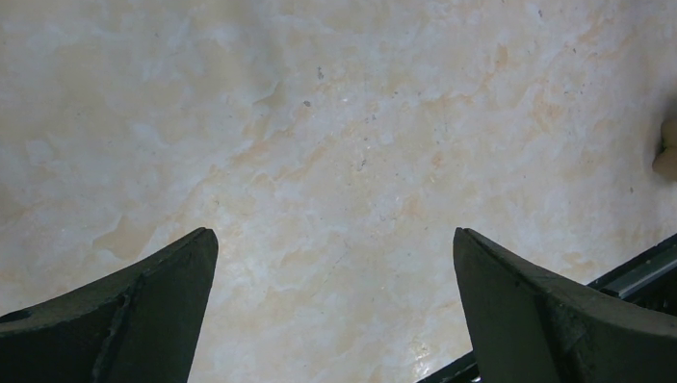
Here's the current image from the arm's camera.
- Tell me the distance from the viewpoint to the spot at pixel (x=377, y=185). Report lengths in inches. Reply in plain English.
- Along the camera's viewing axis, the spot at pixel (x=377, y=185) is 14.1 inches out.
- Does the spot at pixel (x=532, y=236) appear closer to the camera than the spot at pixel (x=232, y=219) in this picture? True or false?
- False
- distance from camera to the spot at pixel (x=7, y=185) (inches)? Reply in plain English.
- From the viewpoint of this photo, the spot at pixel (x=7, y=185) is 10.4 inches away.
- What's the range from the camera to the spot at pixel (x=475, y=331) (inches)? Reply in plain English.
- As far as I can tell, the spot at pixel (x=475, y=331) is 5.0 inches from the camera.
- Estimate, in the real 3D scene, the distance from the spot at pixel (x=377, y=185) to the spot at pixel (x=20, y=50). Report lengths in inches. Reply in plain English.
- Measured point to point, the spot at pixel (x=377, y=185) and the spot at pixel (x=20, y=50) are 10.6 inches apart.
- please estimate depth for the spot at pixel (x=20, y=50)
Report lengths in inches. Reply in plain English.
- From where the picture was taken, the spot at pixel (x=20, y=50) is about 10.0 inches away.
